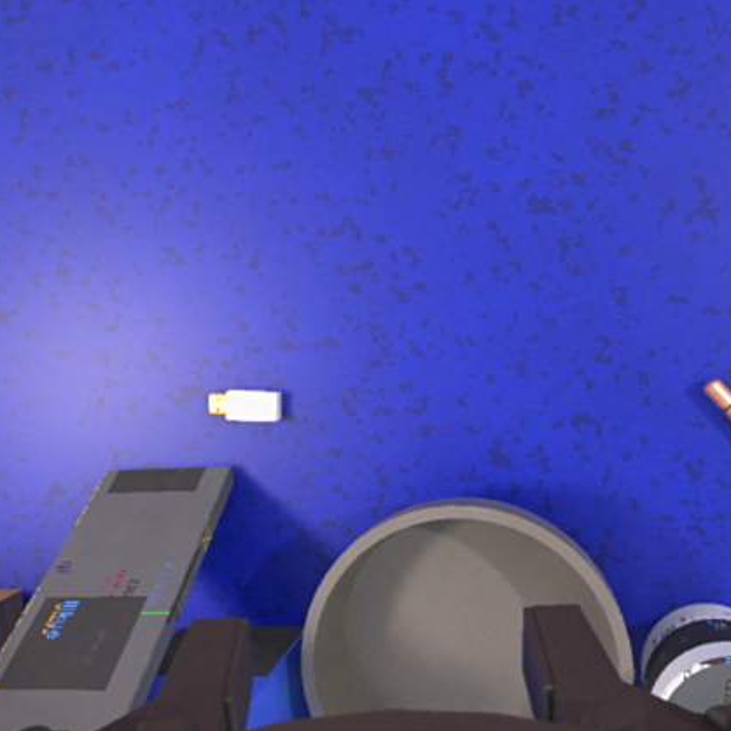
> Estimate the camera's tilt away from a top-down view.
11°
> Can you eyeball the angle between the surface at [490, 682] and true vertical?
90°
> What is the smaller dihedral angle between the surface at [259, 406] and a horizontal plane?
1°
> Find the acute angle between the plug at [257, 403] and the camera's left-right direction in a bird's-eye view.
1°
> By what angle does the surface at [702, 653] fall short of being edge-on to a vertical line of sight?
1°
